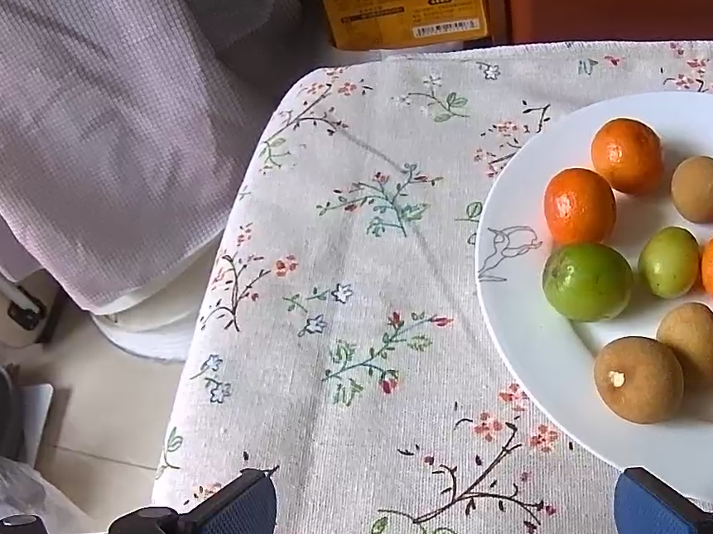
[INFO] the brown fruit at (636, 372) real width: 2.9 cm
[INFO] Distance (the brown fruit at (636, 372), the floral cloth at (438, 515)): 8.2 cm
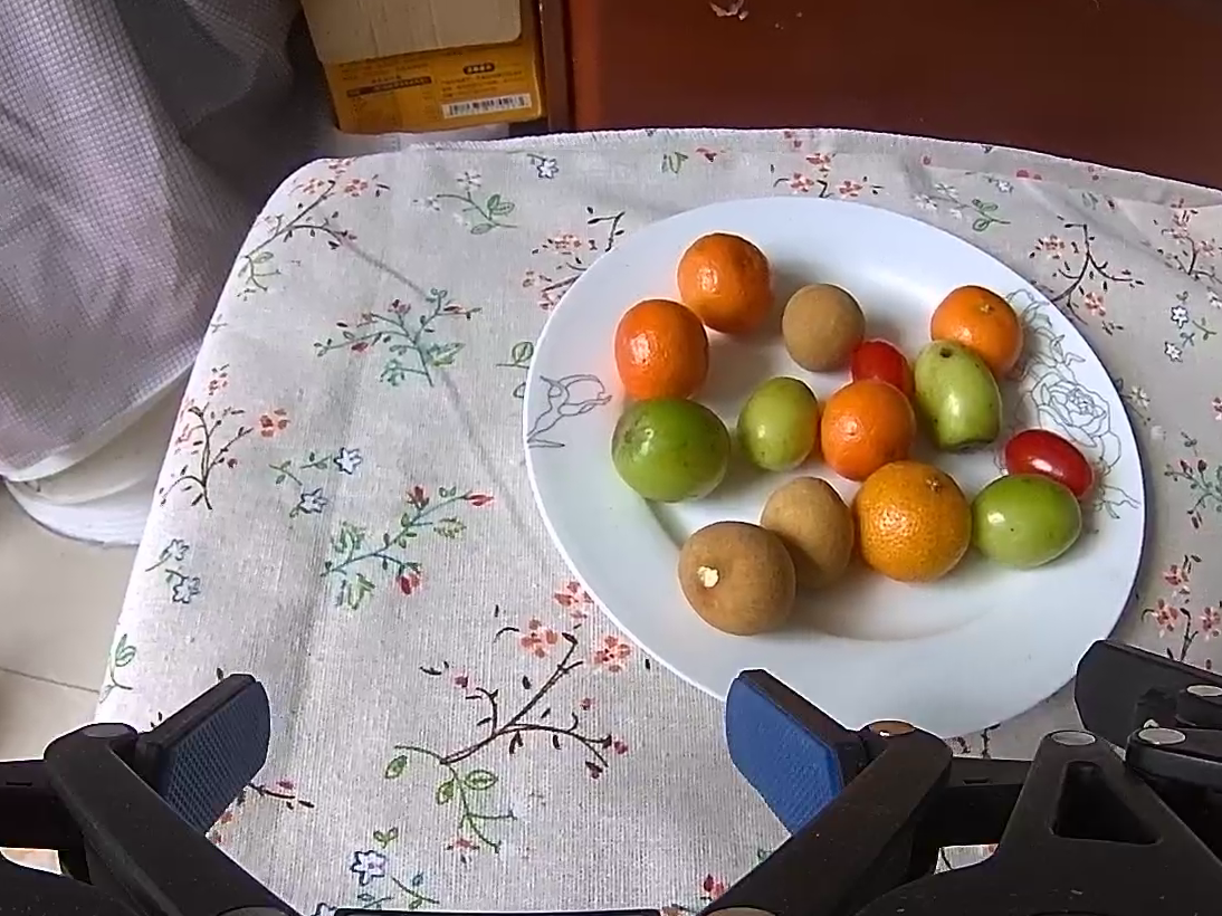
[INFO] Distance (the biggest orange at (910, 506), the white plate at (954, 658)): 4.4 cm
